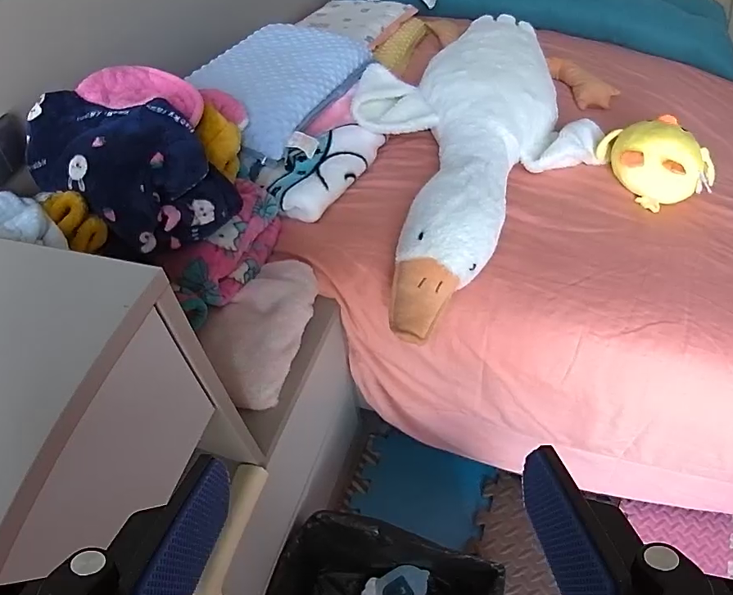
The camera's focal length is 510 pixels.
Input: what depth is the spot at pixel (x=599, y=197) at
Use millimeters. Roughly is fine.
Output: around 818 millimeters
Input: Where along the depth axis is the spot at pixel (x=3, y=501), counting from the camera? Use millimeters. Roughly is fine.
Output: around 228 millimeters
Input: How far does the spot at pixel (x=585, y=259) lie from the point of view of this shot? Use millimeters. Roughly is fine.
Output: around 716 millimeters
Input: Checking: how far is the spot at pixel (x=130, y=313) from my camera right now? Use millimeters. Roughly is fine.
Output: around 326 millimeters
